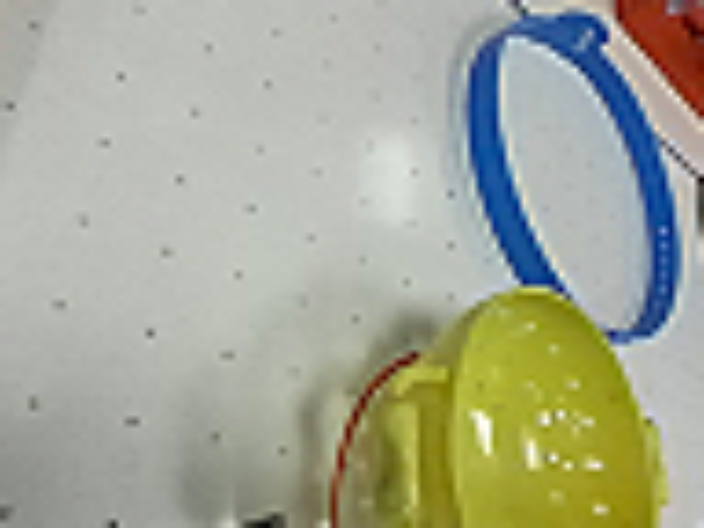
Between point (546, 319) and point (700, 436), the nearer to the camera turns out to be point (546, 319).
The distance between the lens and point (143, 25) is 223 millimeters.
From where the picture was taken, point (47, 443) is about 170 millimeters away.
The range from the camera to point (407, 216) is 284 millimeters.
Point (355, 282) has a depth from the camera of 253 millimeters.
